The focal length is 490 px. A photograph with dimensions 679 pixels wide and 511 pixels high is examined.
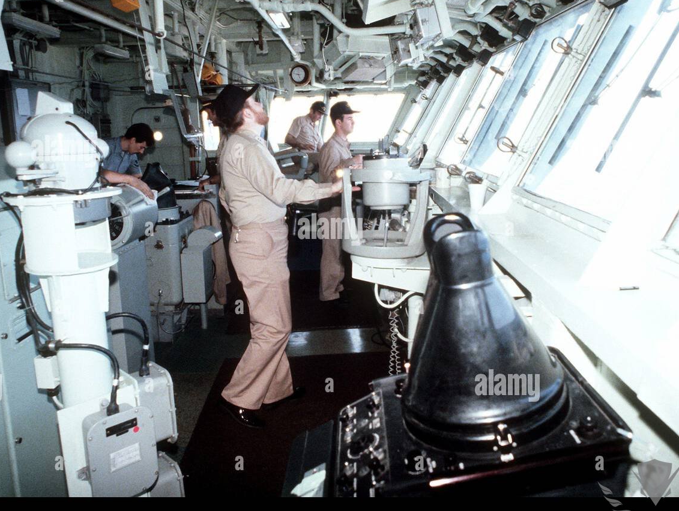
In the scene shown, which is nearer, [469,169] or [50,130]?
[50,130]

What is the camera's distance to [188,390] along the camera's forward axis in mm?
3264

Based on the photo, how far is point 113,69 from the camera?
8.30 meters

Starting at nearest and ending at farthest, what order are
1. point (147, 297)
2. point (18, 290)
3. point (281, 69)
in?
point (18, 290)
point (147, 297)
point (281, 69)

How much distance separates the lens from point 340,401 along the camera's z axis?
3084 millimetres

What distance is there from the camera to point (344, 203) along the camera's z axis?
2442 millimetres

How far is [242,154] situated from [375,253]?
3.14 ft

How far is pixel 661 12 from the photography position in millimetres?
1885

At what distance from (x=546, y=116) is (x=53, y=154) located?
206cm

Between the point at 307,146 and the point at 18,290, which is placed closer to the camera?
the point at 18,290

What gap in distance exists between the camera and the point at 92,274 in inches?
59.0

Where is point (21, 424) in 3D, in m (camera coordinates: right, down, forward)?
(-1.11, 0.59, 1.67)

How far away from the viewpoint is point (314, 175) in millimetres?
6340

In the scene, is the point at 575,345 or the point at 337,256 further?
the point at 337,256

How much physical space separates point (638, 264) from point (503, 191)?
1.19 m

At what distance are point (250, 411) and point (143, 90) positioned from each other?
6811 mm

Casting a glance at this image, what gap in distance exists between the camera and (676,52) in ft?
5.69

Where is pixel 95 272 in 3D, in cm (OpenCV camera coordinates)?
(-76, 5, 151)

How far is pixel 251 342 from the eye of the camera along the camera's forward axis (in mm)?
2809

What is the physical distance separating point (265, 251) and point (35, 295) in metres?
1.17

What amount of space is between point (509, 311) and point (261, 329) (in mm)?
2165

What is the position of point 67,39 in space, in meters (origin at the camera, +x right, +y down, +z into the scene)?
(-3.81, -3.03, 6.76)

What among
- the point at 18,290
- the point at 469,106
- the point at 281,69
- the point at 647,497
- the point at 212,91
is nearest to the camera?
the point at 647,497
